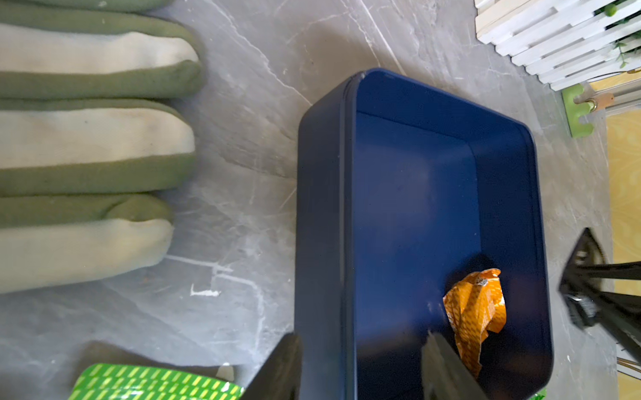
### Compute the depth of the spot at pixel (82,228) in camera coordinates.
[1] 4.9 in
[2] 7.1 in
[1] 4.9 in

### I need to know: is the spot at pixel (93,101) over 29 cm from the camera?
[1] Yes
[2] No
[2] No

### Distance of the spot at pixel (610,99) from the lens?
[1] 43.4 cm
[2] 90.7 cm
[1] 43.4 cm

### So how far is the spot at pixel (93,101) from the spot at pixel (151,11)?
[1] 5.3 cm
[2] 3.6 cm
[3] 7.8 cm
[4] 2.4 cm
[1] 5.3 cm

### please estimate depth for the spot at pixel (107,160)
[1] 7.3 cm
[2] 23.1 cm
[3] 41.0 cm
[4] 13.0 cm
[4] 13.0 cm

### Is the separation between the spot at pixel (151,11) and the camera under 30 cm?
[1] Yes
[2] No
[1] Yes

